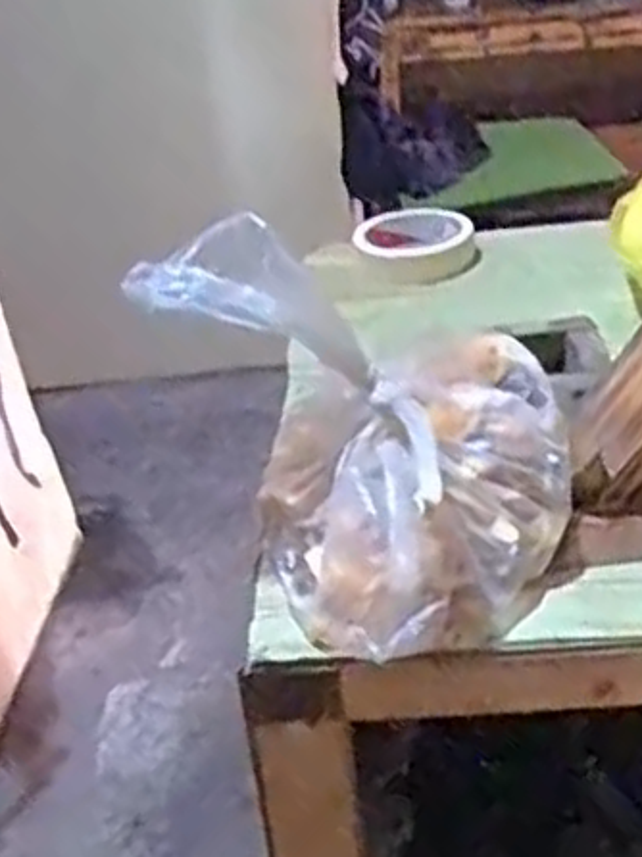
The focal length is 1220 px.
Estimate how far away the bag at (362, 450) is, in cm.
62.9
